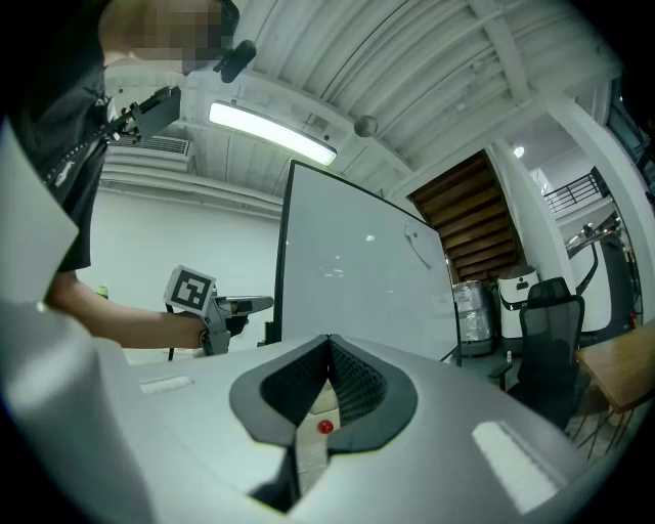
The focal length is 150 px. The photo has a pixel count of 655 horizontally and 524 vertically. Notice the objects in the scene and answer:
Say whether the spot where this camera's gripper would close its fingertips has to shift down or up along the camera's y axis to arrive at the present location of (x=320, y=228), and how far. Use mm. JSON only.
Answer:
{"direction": "up", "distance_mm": 164}

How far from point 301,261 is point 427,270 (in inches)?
29.61

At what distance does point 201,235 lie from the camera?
1688 mm

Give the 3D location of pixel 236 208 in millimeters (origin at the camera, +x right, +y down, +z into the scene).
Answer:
(-1317, -754, 1970)

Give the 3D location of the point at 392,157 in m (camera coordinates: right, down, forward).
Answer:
(0.665, -1.084, 1.374)

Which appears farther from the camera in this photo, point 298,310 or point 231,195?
point 231,195

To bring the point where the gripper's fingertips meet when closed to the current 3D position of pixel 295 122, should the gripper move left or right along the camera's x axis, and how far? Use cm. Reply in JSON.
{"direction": "left", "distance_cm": 31.8}

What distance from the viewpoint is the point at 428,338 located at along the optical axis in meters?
0.654

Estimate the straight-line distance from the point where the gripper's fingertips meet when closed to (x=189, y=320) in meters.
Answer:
0.210

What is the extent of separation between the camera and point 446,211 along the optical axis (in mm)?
1916

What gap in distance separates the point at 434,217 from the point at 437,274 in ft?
5.610

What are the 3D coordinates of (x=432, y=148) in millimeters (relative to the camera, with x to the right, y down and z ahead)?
(1143, -1235, 1296)

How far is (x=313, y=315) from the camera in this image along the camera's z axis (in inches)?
16.68

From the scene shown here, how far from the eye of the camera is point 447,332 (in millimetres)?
769

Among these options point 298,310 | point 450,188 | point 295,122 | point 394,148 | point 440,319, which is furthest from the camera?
point 450,188

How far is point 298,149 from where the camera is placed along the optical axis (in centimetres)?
119.8

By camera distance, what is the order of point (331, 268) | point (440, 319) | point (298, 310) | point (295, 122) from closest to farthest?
point (298, 310), point (331, 268), point (440, 319), point (295, 122)

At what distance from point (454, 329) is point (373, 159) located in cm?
183.7

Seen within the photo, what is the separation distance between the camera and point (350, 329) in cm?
46.6

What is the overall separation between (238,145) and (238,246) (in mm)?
1250

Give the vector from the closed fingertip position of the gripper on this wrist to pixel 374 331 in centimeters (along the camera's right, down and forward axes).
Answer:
(16.7, 19.6, 40.2)

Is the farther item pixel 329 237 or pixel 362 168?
pixel 362 168

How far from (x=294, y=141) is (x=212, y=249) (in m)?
1.617

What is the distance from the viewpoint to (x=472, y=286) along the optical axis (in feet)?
5.512

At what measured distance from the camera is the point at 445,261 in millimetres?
1011

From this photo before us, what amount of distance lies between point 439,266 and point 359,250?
2.370ft
